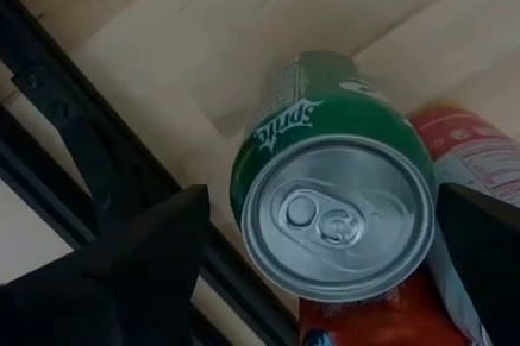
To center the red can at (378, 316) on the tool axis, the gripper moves 1 in right and 2 in down.
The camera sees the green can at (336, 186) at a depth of 4 in.
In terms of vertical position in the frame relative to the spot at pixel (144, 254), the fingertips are further up.
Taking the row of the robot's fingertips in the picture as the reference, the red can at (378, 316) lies below it.
